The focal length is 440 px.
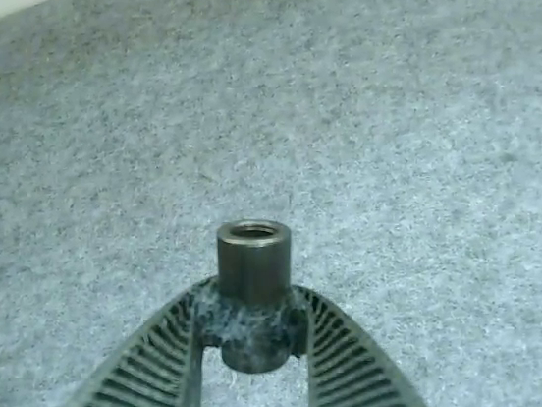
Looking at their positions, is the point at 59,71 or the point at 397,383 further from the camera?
the point at 59,71

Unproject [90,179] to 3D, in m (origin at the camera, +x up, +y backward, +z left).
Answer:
(0.015, -0.271, 0.109)

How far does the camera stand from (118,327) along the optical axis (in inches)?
8.79

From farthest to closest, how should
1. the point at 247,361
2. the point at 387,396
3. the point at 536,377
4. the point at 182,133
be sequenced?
the point at 182,133 > the point at 536,377 > the point at 247,361 > the point at 387,396

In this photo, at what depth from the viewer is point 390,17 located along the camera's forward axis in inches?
11.36

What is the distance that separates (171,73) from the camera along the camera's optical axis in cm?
30.0

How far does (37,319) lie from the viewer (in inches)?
9.21

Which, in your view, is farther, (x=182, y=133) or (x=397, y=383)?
(x=182, y=133)

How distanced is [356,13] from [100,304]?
0.785 feet

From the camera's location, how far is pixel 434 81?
25.9cm

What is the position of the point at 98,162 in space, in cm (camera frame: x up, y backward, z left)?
(2.5, -27.5, 10.6)

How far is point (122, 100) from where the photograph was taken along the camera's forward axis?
0.297 m

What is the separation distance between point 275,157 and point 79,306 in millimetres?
131

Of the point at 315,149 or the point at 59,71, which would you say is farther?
the point at 59,71

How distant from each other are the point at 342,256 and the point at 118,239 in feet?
0.405

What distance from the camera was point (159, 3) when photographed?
0.337 meters

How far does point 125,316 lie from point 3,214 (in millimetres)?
110

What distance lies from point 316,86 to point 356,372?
0.213 m

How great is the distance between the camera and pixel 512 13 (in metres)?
0.272

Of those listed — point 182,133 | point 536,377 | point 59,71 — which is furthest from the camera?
point 59,71

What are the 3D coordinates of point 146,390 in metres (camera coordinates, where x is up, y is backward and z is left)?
(-0.034, -0.081, 0.023)

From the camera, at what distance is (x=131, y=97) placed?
29.6 cm

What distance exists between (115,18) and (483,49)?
259mm
